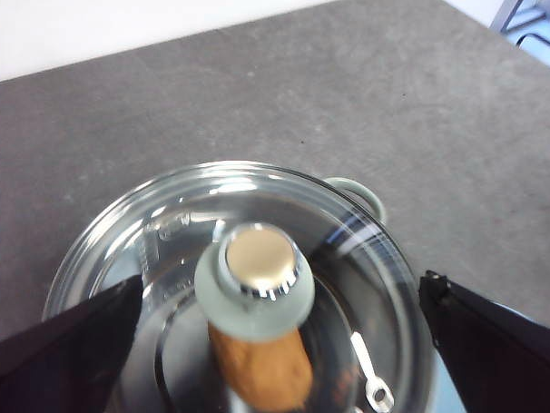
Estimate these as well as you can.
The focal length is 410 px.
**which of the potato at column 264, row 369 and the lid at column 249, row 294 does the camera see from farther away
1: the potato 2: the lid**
1

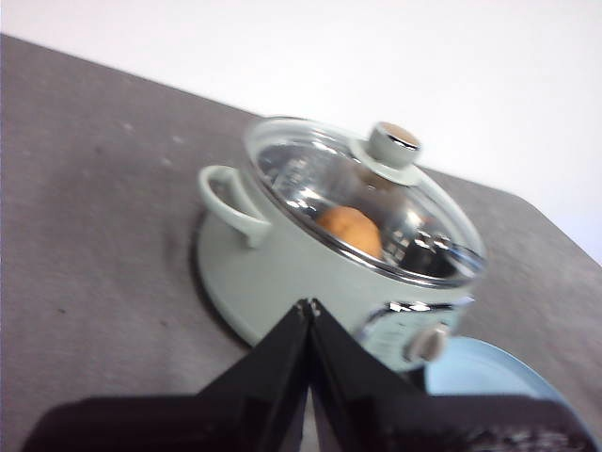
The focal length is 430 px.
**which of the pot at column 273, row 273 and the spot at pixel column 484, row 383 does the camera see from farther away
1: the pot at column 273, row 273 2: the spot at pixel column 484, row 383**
2

